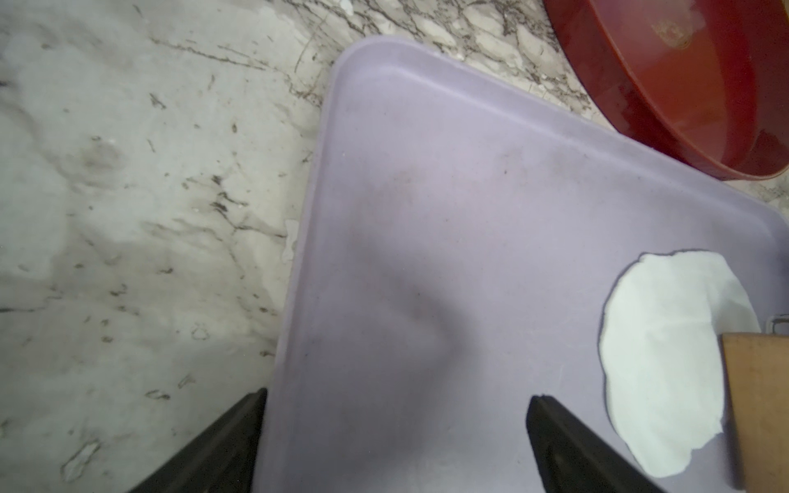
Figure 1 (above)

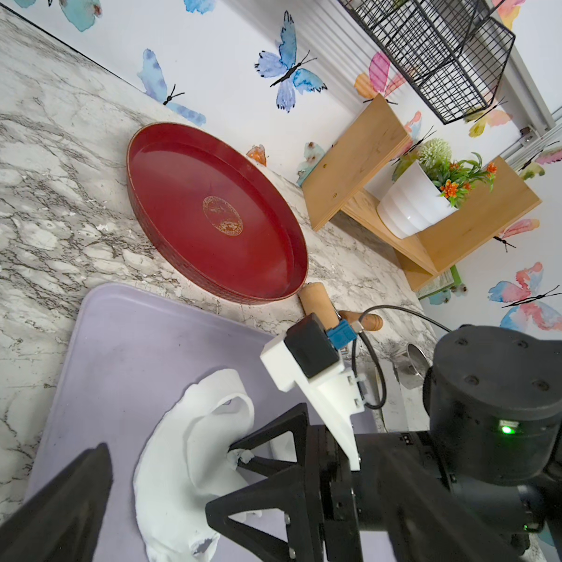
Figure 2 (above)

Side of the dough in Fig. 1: right.
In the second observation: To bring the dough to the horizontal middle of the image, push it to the right.
